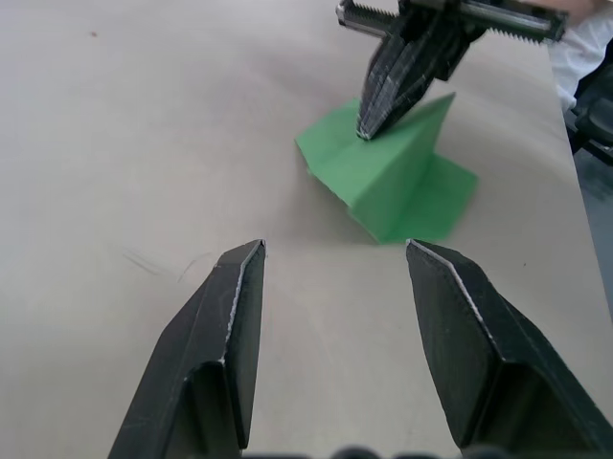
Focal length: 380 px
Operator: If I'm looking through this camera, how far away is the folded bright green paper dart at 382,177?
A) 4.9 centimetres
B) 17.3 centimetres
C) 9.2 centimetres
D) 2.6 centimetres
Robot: B)
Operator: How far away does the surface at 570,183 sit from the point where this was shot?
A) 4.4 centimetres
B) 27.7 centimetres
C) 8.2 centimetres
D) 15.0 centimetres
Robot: B)
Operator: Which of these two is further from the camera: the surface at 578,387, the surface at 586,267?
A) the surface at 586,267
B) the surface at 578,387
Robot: A)
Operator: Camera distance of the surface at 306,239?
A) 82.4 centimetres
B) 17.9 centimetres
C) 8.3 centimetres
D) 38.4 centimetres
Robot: B)
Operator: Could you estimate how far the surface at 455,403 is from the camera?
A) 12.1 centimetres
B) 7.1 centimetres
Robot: B)
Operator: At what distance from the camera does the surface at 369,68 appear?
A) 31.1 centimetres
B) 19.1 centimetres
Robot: B)
